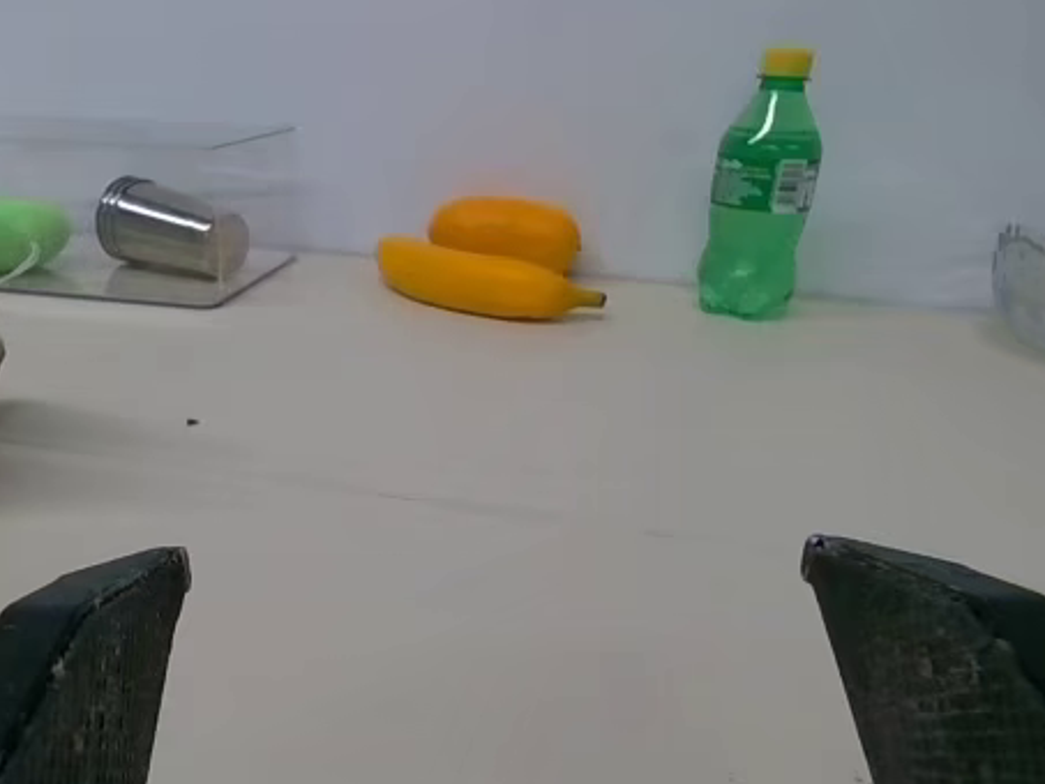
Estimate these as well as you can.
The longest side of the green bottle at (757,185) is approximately 16 cm.
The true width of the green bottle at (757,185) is 6 cm.
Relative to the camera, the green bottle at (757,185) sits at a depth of 55 cm.
